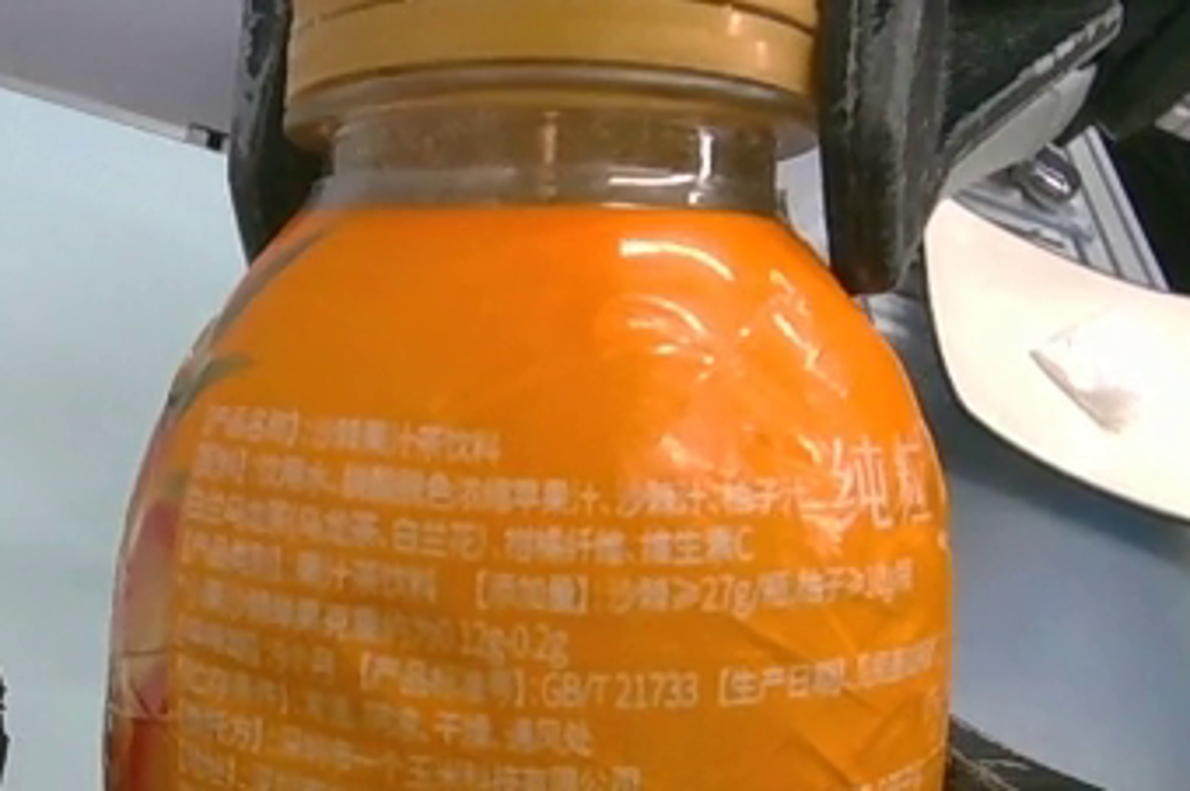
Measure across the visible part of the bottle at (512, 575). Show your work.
Actual size ≈ 5.7 cm
Opposite edges: (120, 575), (946, 575)
Size in the image = 946 − 120 = 826 px
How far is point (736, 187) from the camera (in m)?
0.094
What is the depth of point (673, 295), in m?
0.085
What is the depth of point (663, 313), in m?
0.084
